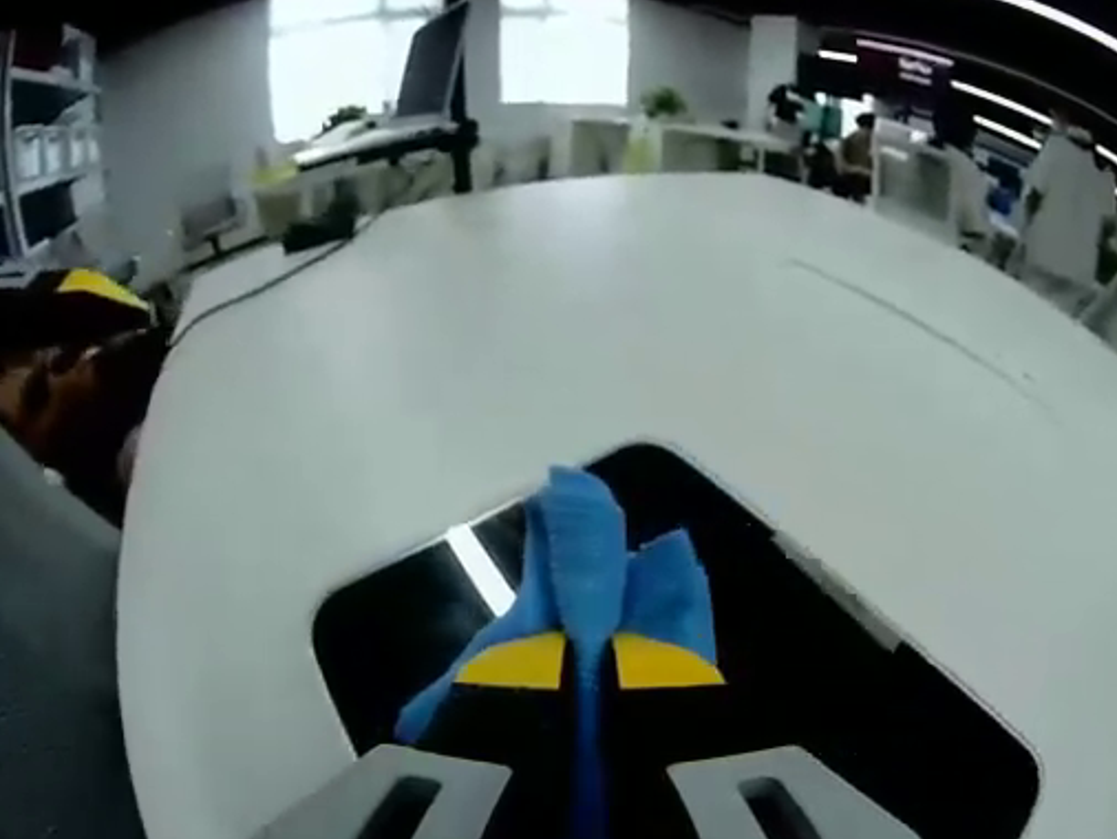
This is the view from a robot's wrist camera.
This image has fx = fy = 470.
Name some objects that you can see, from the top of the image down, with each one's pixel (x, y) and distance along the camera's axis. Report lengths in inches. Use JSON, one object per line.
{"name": "black monitor", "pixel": [435, 51], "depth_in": 23.9}
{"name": "green potted plant", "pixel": [665, 102], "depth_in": 137.4}
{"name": "white chair", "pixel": [524, 162], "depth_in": 175.2}
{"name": "white chair", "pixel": [910, 179], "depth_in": 54.3}
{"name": "white chair", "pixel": [210, 208], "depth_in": 103.3}

